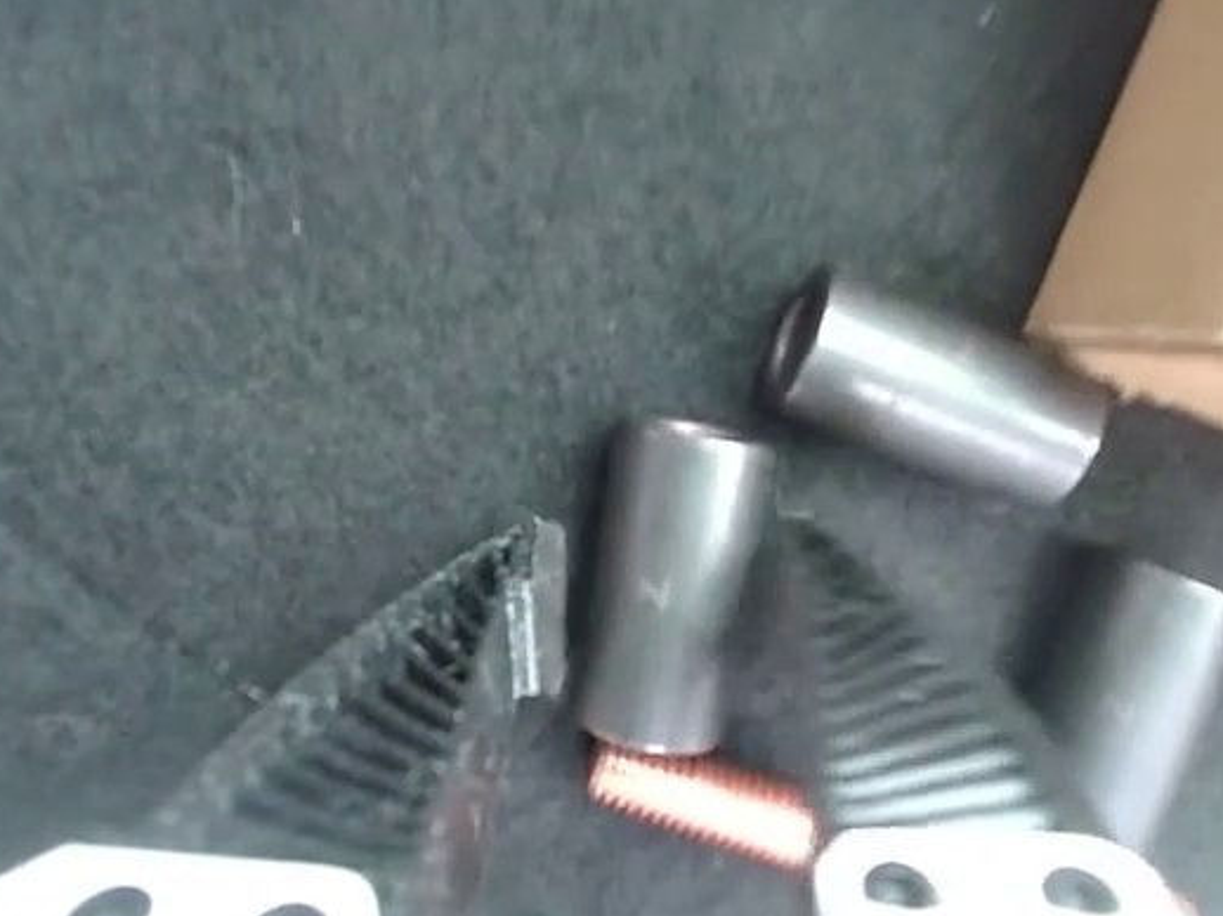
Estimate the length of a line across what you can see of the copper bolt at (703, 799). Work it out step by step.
Real size ≈ 1.0 cm
Edge pixels: (690, 837), (719, 757)
Size in pixels = √((719 - 690)² + (837 - 757)²) = 85 px
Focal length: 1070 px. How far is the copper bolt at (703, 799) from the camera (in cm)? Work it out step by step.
Distance = focal length × real size / size in pixels = 1070 × 1.0 / 85 = 12.6 cm
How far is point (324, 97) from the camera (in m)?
0.137
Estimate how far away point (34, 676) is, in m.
0.139
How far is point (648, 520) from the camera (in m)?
0.123
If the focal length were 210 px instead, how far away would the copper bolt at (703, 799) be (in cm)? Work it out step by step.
Distance = focal length × real size / size in pixels = 210 × 1.0 / 85 = 2.5 cm
